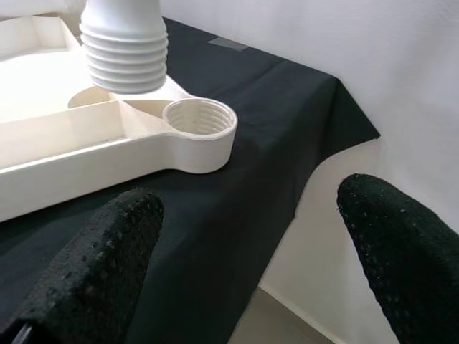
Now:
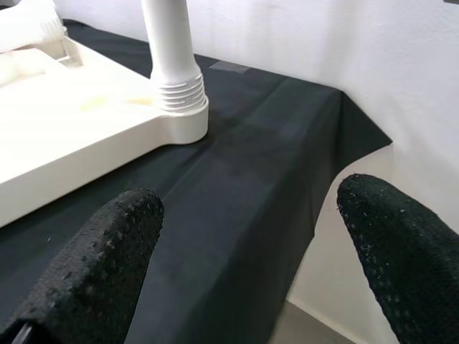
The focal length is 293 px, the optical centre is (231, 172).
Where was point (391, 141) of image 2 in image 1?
[379, 135]
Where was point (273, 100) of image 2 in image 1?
[268, 80]
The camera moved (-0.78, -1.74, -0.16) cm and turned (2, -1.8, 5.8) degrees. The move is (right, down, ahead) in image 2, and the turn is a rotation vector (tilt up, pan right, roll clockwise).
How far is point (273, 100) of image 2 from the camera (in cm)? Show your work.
Match in image 1: (268, 80)
Lens distortion: small
With the camera's turn undone = (268, 80) rotated by (-2, 1.8, -5.8) degrees = (268, 87)
Parallax in y = 87 − 100 = -13 px
Pixels from centre = 87 − 172 = -85 px
Depth = (focal length × move down − pixels from centre × move ahead) ÷ parallax = (293 × (-1.74) − (-85) × (-0.16)) ÷ (-13) = (-509.82 − 13.6) ÷ (-13) = -523.42 ÷ (-13) = 40.3 cm
